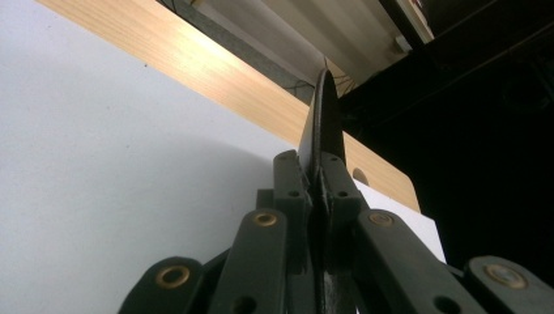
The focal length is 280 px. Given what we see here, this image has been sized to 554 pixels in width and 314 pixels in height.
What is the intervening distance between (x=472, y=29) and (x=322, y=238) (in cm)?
134.7

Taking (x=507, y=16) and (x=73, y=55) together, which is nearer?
(x=73, y=55)

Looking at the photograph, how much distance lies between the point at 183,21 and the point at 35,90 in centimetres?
17.5

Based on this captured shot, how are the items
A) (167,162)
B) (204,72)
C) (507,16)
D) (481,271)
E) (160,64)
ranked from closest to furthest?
(481,271) < (167,162) < (160,64) < (204,72) < (507,16)

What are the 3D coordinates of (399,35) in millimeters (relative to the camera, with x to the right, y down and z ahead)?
(670, -654, 1527)

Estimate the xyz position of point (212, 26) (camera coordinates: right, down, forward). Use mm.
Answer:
(-316, -644, 1400)

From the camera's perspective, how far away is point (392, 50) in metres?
1.615

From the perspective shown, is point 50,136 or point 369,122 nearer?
point 50,136

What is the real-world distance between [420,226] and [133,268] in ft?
1.650

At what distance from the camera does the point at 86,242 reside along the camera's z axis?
146mm

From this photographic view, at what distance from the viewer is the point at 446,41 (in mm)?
1127

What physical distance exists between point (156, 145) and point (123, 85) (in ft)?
0.152

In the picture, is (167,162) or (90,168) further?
(167,162)

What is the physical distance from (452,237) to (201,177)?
123.6 centimetres

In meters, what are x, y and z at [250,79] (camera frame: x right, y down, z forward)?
(-0.030, -0.092, 0.336)

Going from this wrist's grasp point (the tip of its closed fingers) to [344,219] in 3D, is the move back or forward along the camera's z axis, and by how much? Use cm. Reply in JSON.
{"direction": "back", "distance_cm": 3.4}

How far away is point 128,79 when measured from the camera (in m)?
0.196

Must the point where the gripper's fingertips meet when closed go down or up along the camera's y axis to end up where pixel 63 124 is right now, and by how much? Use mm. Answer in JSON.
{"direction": "up", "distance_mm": 24}

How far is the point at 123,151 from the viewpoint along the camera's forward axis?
176 millimetres

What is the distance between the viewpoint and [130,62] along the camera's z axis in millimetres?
201

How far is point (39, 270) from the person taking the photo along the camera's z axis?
12.9 centimetres

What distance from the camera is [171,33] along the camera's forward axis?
0.891 ft

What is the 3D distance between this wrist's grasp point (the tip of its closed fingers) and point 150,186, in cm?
11.4

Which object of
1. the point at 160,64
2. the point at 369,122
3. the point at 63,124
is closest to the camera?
the point at 63,124

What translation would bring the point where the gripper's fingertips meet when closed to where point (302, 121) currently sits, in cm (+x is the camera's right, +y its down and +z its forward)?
(2.6, -5.5, 27.6)

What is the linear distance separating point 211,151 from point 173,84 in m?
0.060

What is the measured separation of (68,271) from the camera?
13.6 cm
